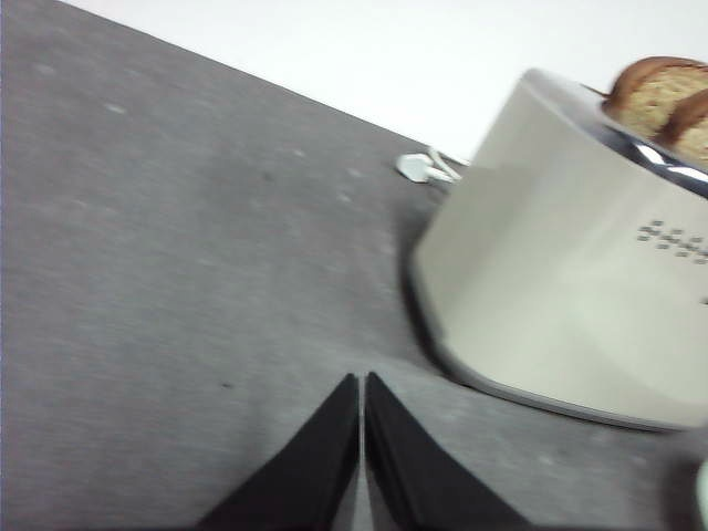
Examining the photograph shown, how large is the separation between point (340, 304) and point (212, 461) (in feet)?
0.500

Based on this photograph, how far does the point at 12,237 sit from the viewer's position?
0.283 m

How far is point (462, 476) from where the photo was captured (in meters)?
0.077

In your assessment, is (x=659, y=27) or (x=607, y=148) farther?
(x=659, y=27)

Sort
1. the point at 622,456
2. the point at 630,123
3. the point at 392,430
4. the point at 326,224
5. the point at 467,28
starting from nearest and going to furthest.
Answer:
1. the point at 392,430
2. the point at 630,123
3. the point at 622,456
4. the point at 326,224
5. the point at 467,28

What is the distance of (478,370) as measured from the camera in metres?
0.318

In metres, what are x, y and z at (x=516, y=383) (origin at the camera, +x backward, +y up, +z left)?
(-0.321, -0.075, -0.098)

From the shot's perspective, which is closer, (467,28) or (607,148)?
(607,148)

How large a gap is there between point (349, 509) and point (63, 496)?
14.5 cm

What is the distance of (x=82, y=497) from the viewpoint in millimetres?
193

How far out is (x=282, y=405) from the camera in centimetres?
26.7

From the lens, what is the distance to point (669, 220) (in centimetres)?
25.2

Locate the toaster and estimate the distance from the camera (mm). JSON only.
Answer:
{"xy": [575, 288], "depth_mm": 276}

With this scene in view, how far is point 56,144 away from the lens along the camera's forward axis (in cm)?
37.2

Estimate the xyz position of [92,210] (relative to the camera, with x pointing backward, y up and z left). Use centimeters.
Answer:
(-32.9, 3.6, 17.6)

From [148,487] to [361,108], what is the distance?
62.9 centimetres

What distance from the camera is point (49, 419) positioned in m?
0.211

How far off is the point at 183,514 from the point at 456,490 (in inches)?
6.70
